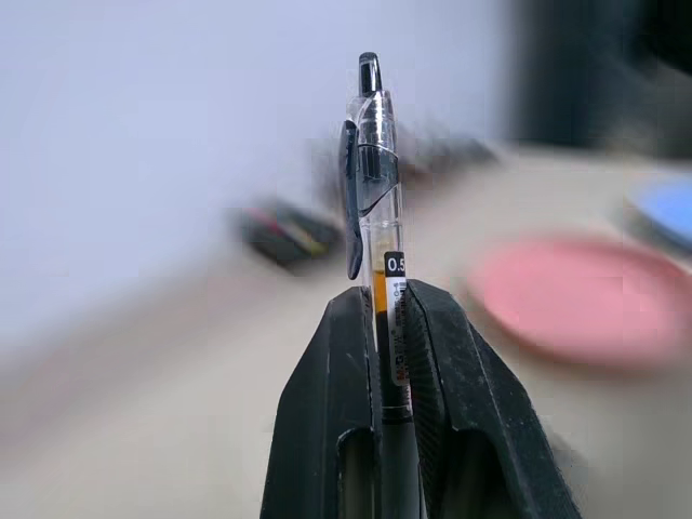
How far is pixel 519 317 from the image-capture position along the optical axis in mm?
404

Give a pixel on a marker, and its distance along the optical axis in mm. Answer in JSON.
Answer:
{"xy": [374, 195], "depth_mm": 103}

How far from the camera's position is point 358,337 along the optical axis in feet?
0.250

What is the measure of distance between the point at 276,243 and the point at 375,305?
52.6 centimetres

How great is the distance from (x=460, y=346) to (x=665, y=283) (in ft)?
1.454

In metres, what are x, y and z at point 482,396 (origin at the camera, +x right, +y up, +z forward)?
(0.020, -0.020, 0.063)

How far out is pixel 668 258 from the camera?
0.456m

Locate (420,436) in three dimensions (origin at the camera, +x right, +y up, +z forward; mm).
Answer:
(12, -28, 67)

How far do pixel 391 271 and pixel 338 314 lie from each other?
1.8 cm

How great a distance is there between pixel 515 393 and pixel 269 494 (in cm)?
3.9

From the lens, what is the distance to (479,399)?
0.204 feet

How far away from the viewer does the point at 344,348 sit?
0.073 meters

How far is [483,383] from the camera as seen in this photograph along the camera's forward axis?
0.065 metres

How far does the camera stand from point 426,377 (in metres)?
0.068

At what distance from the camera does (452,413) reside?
6.0 centimetres
